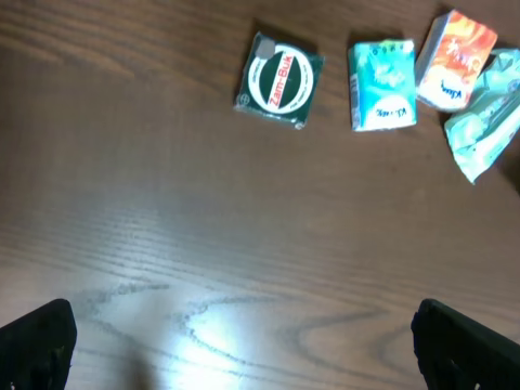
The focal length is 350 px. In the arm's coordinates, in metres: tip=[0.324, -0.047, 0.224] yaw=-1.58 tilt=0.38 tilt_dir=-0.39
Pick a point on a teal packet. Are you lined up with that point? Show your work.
Teal packet: pixel (381, 60)
Spot straight below the gripper: (202, 205)
Offset right in the picture ≈ 0.151 m
Offset up in the picture ≈ 0.129 m
Picture right, in the arm's axes = (cos(yaw), sin(yaw)) = (cos(-1.58), sin(-1.58)) = (-0.009, -1.000)
Picture up, in the arm's axes = (-sin(yaw), cos(yaw)) = (1.000, -0.009)
Move = offset right × picture right + offset up × picture up = 0.151 × (-0.009, -1.000) + 0.129 × (1.000, -0.009) = (0.128, -0.152) m
Goal = tip + move = (0.324, -0.047) + (0.128, -0.152) = (0.452, -0.199) m
Length of the move = √(0.128² + (-0.152)²) = 0.199 m
Lined up (within 0.02 m)? 0.199 ≥ 0.02, so no
